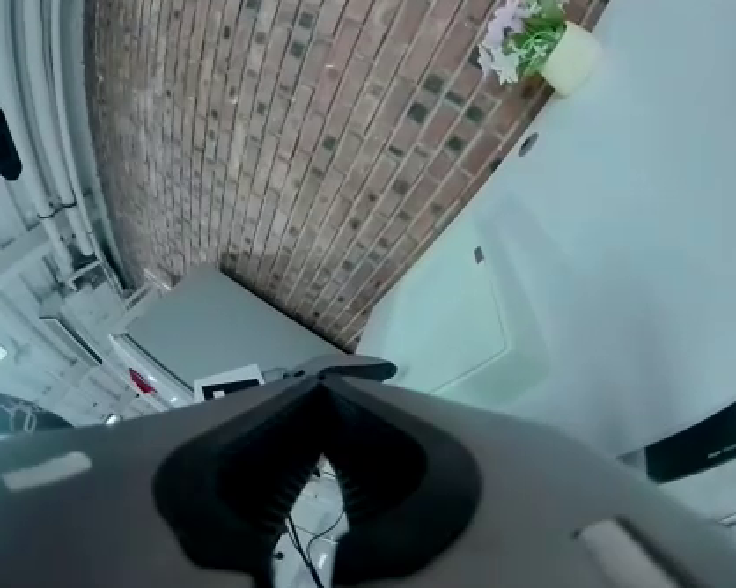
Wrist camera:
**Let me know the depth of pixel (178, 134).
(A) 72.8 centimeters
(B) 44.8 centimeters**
(A) 72.8 centimeters

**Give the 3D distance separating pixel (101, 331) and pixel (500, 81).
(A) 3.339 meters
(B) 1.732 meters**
(A) 3.339 meters

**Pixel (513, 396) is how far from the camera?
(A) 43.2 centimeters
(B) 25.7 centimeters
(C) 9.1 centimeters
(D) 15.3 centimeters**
(B) 25.7 centimeters

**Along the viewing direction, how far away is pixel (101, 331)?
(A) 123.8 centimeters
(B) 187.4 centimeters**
(B) 187.4 centimeters

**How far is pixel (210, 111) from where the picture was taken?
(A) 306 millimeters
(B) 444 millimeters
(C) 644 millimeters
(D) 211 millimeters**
(C) 644 millimeters

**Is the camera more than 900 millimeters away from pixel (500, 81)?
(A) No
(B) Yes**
(A) No

